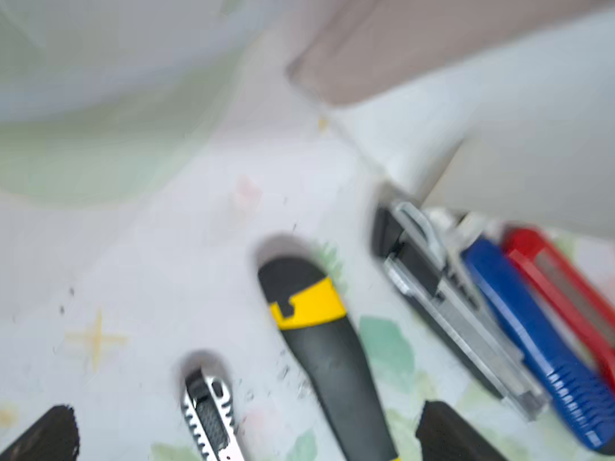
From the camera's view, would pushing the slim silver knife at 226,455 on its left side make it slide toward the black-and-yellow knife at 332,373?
Yes.
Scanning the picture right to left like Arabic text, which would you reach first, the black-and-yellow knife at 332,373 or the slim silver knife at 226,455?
The black-and-yellow knife.
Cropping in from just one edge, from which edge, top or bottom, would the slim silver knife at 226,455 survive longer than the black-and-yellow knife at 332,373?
Top.
